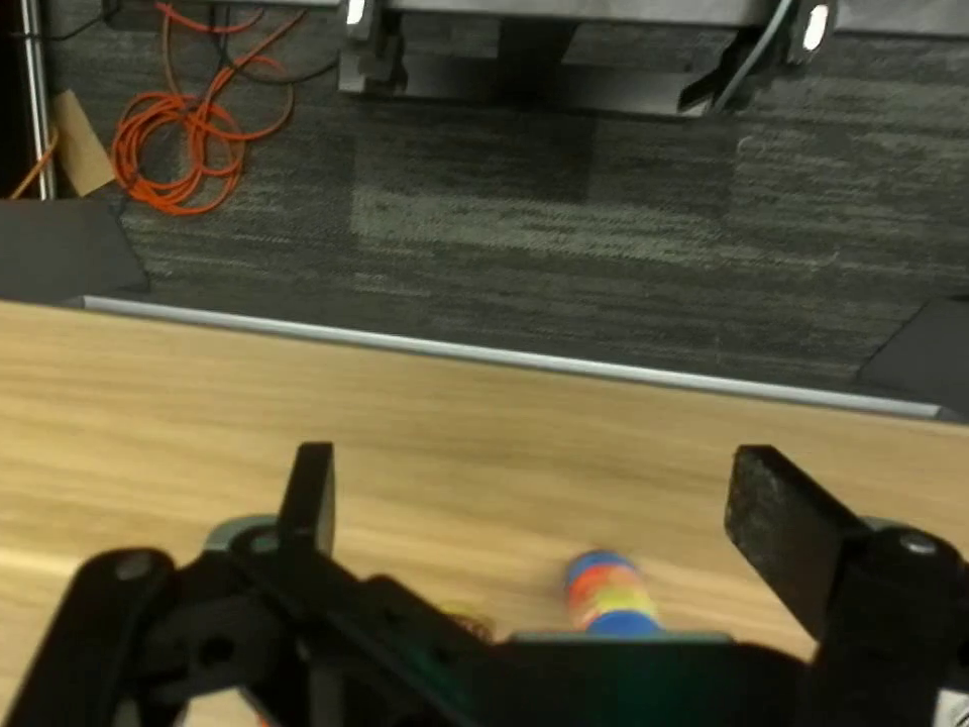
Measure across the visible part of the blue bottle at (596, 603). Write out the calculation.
Actual span: about 3.3 cm
Edges: (570, 615), (645, 583)
Span in pixels = sqrt((645 - 570)^2 + (615 - 583)^2) = 82 px
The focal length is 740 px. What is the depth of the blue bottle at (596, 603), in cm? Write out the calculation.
Depth = focal length * actual span / span in pixels = 740 * 3.3 / 82 = 29.8 cm
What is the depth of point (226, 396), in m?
0.33
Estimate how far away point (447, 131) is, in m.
1.37
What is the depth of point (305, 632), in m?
0.10
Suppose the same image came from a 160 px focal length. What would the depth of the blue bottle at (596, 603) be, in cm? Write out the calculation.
Depth = focal length * actual span / span in pixels = 160 * 3.3 / 82 = 6.4 cm
